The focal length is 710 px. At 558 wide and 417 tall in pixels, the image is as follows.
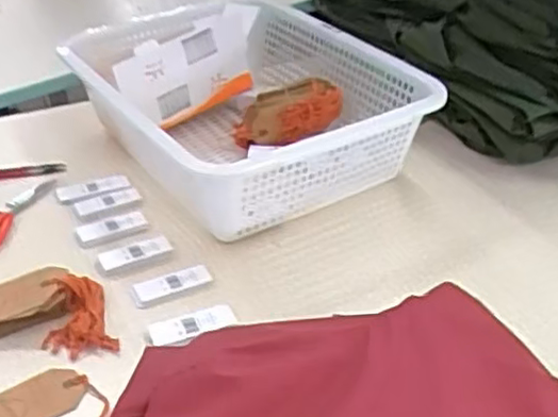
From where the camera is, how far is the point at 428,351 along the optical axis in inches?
20.18

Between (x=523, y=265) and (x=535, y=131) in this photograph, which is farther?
(x=535, y=131)

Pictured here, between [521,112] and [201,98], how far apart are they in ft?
1.484

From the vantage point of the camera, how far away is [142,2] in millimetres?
1552

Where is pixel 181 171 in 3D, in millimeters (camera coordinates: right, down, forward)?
(-110, -41, 798)

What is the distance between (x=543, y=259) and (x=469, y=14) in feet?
1.248

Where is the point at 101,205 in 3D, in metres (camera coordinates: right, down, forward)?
(-0.225, -0.003, 0.892)

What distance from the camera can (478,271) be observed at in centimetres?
79.7

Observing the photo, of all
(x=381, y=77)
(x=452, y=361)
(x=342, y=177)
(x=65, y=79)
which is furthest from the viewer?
(x=65, y=79)

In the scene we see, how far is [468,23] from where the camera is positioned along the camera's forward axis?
101.6 centimetres

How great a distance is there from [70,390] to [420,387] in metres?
0.345

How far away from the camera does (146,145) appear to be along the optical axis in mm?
834

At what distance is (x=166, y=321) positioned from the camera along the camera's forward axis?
2.366ft

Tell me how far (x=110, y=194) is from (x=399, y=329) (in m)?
0.497

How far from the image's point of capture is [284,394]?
453 mm

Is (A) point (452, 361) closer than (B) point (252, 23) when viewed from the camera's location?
Yes

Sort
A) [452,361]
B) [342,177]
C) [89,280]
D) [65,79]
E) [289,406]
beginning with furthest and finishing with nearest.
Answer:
[65,79]
[342,177]
[89,280]
[452,361]
[289,406]

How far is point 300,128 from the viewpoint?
982 mm

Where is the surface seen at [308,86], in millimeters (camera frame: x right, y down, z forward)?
(39, -163, 951)

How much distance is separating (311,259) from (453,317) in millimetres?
293

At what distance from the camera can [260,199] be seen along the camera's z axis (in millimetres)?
800

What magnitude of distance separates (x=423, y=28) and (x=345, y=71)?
12.4 cm

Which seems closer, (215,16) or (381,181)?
(381,181)
